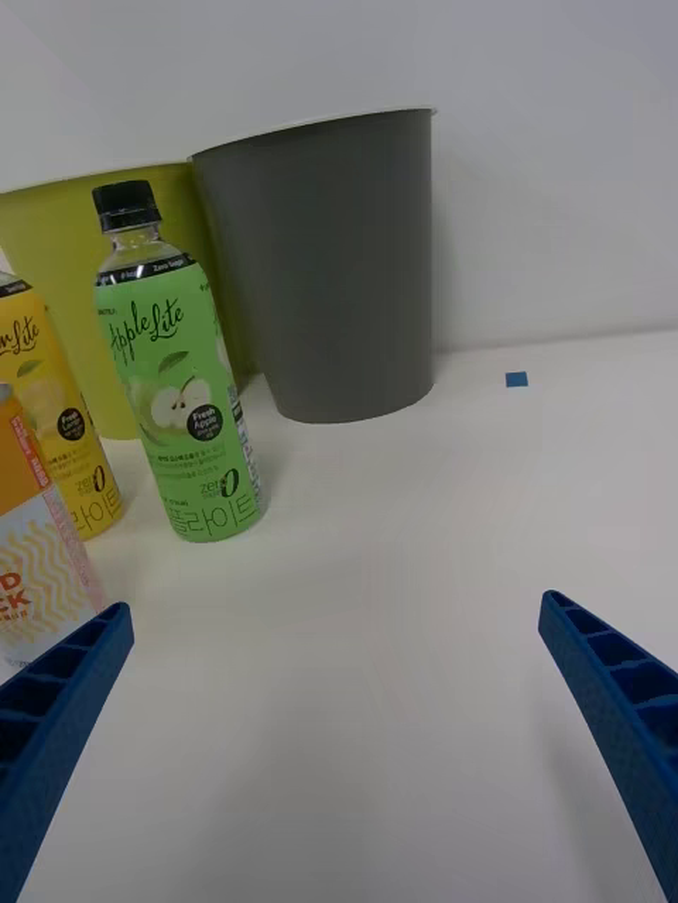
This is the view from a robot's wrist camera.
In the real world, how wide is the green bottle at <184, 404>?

I'd put it at 6.0 centimetres.

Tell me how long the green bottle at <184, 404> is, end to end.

Around 20.4 centimetres long.

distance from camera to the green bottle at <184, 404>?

About 30.6 centimetres.

